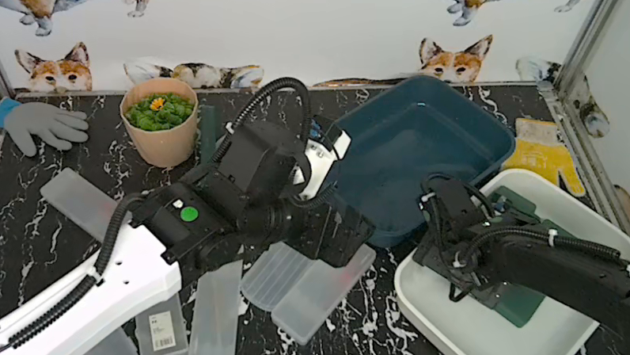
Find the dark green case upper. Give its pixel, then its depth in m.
(211, 104), 1.221 m
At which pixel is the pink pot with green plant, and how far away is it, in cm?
(161, 115), 103.3 cm
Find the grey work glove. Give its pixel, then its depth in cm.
(29, 122), 118.6 cm
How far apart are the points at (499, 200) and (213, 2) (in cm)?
63.1
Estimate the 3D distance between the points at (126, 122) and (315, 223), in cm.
51.5
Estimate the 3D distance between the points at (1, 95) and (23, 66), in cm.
7.6
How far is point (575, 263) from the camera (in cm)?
56.9
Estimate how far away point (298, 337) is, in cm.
89.1
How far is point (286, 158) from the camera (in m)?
0.55
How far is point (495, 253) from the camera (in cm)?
65.4
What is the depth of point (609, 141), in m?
1.17
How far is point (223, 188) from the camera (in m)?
0.56
